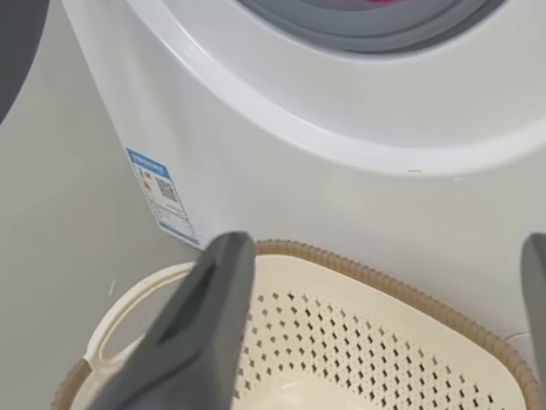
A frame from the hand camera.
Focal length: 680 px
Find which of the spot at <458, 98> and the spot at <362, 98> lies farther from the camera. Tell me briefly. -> The spot at <362, 98> lies farther out.
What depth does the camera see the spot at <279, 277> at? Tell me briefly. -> It's 58.1 centimeters away.
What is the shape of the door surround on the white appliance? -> The door surround is circular, although only part of it is visible.
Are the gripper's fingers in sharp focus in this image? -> No, the gripper's fingers appear blurred.
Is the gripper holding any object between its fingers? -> No, the gripper's fingers are apart and nothing is held between them.
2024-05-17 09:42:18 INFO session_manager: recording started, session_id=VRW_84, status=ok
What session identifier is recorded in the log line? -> The session identifier recorded in the log line is VRW_84.
